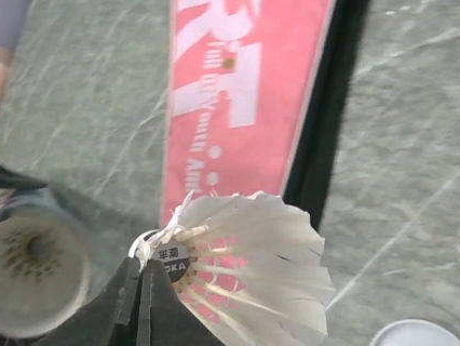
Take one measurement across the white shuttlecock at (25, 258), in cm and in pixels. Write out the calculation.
Physical span ≈ 6.3 cm
Opposite edges: (25, 216), (25, 337)
Span in the image = 337 − 216 = 121 px
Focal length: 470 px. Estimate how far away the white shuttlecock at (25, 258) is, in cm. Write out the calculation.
Depth = focal length × physical span ÷ span in the image = 470 × 6.3 ÷ 121 = 24.5 cm
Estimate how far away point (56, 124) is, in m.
0.647
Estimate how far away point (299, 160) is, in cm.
38.6
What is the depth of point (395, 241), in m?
0.339
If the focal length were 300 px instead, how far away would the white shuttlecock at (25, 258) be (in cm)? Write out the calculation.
Depth = focal length × physical span ÷ span in the image = 300 × 6.3 ÷ 121 = 15.6 cm
